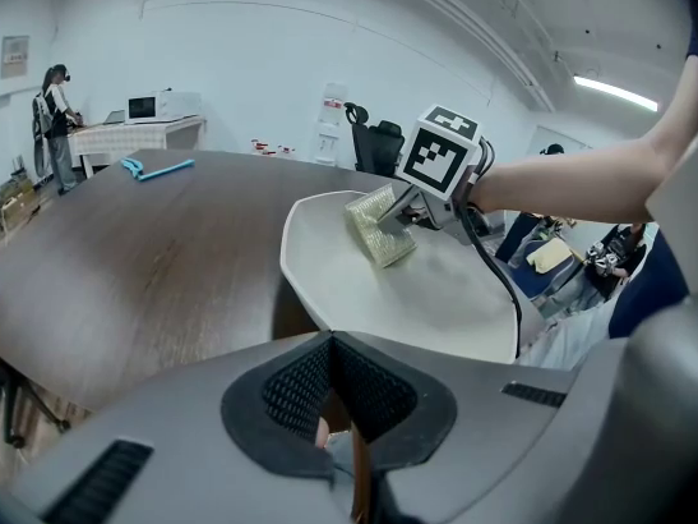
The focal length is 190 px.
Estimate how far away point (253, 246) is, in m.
0.305
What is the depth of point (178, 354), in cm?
14.7
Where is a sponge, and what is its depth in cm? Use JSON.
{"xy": [363, 214], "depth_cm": 32.5}
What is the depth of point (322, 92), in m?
2.107
